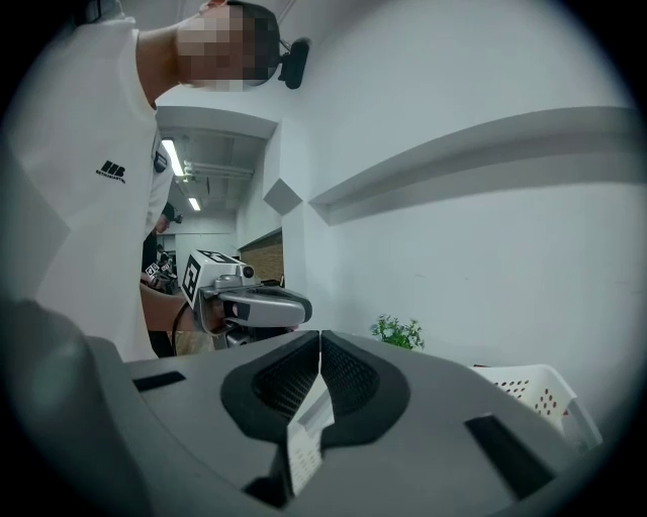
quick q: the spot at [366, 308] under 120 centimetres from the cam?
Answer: yes
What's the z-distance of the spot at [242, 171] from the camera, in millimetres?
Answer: The camera is 2709 millimetres from the spot at [242, 171].
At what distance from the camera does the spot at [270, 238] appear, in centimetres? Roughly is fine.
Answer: Close to 239 centimetres.
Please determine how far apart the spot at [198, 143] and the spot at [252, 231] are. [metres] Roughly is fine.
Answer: ~2.10 metres
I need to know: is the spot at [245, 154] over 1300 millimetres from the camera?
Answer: yes
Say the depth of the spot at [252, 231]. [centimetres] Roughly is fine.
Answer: Close to 281 centimetres.
